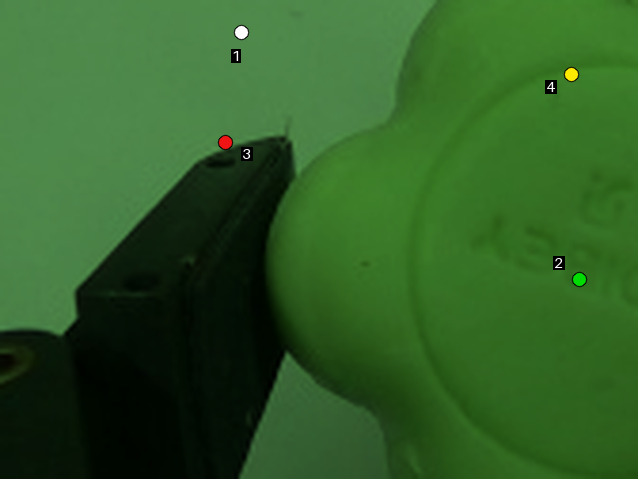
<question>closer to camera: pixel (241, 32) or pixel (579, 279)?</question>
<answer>pixel (579, 279)</answer>
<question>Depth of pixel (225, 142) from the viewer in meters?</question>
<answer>approximately 0.179 meters</answer>
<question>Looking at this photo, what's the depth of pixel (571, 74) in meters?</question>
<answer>approximately 0.069 meters</answer>
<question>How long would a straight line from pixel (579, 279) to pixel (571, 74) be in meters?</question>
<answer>approximately 0.018 meters</answer>
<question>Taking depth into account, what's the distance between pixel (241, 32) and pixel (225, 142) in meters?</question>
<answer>approximately 0.029 meters</answer>
